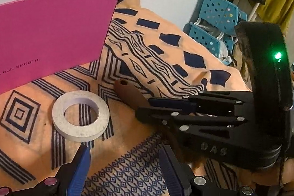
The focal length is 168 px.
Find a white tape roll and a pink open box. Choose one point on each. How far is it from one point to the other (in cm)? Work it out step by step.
White tape roll: pixel (85, 132), depth ≈ 15.1 cm
Pink open box: pixel (1, 45), depth ≈ 11.8 cm
Gap across the image ≈ 11.3 cm
Depth gap = 15.1 − 11.8 = 3.3 cm
Total distance = √(gap across the image² + depth gap²) = √(11.3² + 3.3²) = 11.8 cm
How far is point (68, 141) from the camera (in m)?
0.151
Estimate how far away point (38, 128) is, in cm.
14.9
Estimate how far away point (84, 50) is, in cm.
20.6
